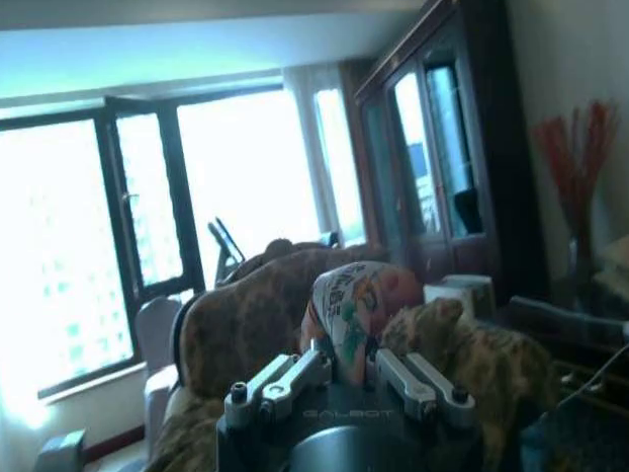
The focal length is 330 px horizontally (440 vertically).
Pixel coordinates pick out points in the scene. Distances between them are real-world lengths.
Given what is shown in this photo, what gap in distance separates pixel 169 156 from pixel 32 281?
62.07 inches

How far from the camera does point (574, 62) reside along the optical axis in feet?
6.170

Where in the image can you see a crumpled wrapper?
(348,305)

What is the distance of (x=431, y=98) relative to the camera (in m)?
2.482

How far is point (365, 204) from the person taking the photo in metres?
3.625

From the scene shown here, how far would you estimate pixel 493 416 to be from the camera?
919 millimetres

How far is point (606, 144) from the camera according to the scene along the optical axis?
1726 mm

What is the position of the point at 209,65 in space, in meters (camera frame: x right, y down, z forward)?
(-1.014, -1.243, 3.214)

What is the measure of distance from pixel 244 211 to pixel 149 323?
4.146 feet

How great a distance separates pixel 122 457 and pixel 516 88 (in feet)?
14.041

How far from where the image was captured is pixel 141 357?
3.462 meters

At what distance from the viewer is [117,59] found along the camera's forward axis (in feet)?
9.152

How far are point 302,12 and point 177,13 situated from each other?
90.1cm

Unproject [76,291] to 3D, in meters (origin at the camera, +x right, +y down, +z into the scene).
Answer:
(-2.397, 0.416, 3.339)

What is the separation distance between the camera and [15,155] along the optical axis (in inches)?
126.94

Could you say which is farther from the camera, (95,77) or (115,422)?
(115,422)

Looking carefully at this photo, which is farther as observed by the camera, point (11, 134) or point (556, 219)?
point (11, 134)

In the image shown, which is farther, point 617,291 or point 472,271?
point 472,271
